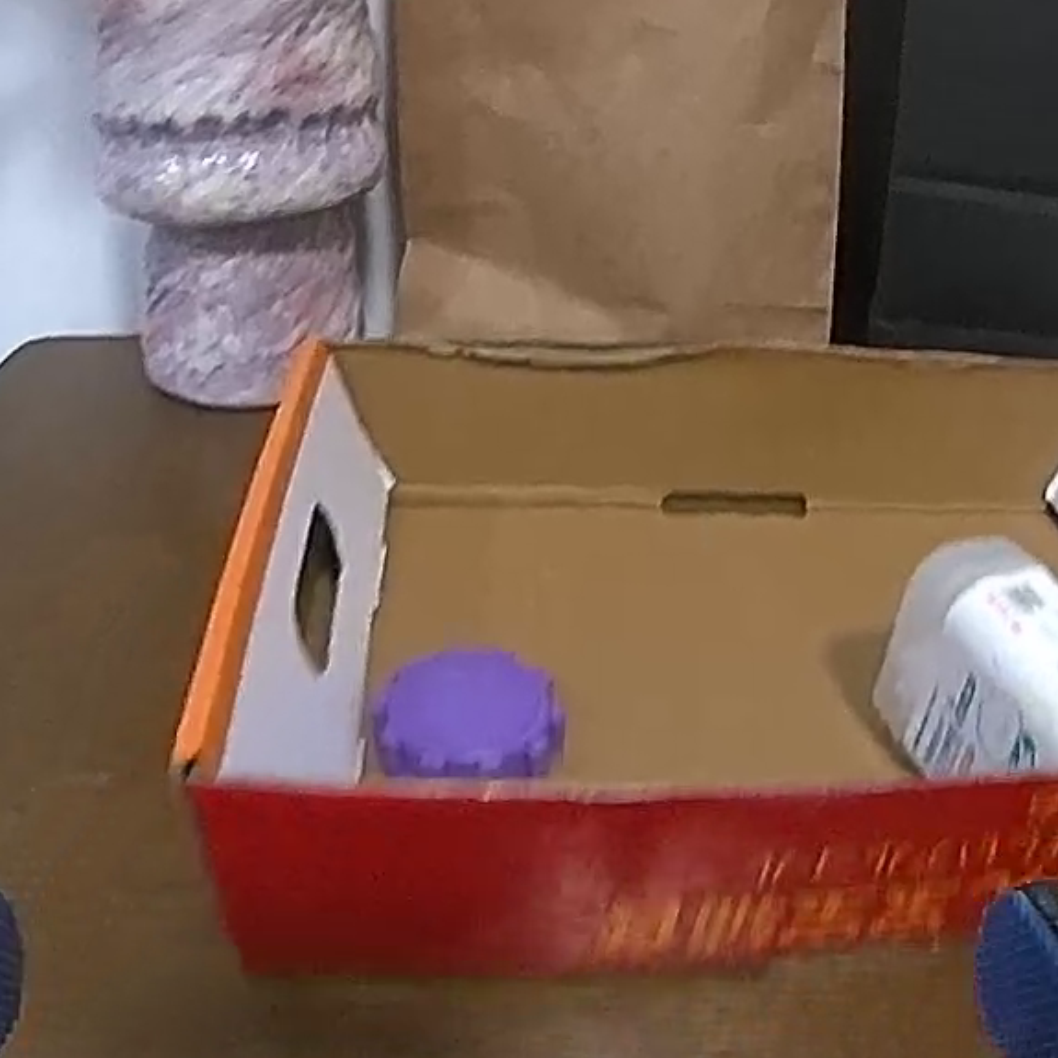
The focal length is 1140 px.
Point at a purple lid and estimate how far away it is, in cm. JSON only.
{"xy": [468, 713], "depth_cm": 31.2}
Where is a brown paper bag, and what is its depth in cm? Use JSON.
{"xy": [611, 85], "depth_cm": 46.5}
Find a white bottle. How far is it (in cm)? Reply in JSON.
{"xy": [1020, 674], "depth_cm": 26.0}
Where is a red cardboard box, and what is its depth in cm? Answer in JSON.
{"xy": [795, 887], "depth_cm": 23.7}
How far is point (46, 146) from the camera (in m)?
0.558
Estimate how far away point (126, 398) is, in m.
0.527
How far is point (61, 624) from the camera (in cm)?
37.5
